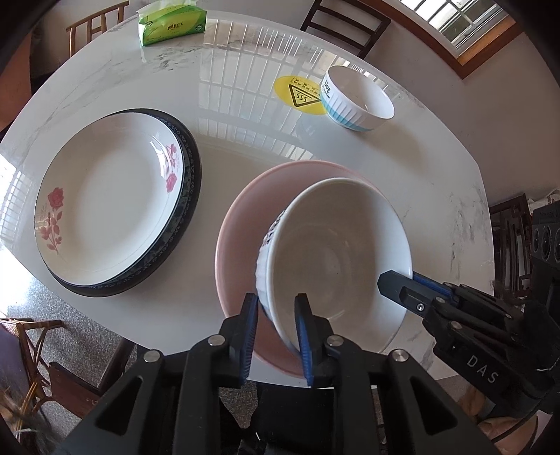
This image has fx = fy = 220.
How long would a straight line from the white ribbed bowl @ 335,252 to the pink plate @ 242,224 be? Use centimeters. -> Straight line: 8.0 cm.
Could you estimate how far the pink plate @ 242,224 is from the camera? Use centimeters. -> Its depth is about 12.3 cm.
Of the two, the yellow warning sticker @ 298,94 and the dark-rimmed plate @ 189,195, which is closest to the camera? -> Should be the dark-rimmed plate.
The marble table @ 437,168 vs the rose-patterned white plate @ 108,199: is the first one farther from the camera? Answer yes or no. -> Yes.
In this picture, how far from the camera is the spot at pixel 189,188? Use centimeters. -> It's roughly 15.8 cm from the lens.
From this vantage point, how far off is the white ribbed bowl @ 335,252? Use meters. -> 0.163 m or so.
